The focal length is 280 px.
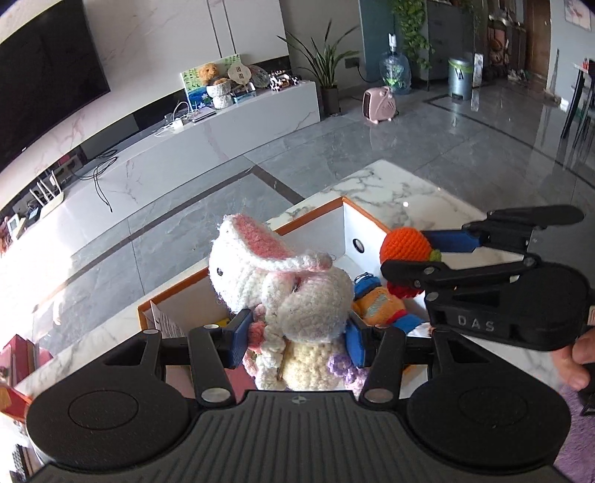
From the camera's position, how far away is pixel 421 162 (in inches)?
52.33

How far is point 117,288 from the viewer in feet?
3.436

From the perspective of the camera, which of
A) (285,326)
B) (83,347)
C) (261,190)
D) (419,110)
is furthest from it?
(419,110)

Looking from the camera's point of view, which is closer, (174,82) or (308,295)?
(308,295)

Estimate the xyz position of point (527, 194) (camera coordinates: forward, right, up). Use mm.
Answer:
(1056, 1193, 283)

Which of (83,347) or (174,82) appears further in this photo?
(174,82)

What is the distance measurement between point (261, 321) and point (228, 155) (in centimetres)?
172.7

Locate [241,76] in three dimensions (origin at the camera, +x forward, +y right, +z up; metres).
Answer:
(1.585, -0.377, 1.158)

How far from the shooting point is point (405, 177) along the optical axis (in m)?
0.504

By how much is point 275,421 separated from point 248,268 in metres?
0.092

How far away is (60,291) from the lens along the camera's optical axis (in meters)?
1.098

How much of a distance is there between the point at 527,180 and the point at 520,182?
0.240 feet

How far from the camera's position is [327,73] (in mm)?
1850

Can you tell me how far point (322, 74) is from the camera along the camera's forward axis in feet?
6.064

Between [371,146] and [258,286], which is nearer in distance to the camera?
[258,286]

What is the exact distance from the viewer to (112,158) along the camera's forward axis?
1.422 meters

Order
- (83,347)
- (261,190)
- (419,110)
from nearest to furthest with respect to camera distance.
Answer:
(83,347) → (261,190) → (419,110)

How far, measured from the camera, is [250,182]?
1430mm

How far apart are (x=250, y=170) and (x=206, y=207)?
1.154 ft

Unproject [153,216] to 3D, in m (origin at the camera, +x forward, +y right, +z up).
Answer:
(1.382, -0.795, 0.178)

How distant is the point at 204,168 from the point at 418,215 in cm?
151.0

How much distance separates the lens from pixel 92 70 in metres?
1.079

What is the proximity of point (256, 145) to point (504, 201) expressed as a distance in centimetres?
151.3
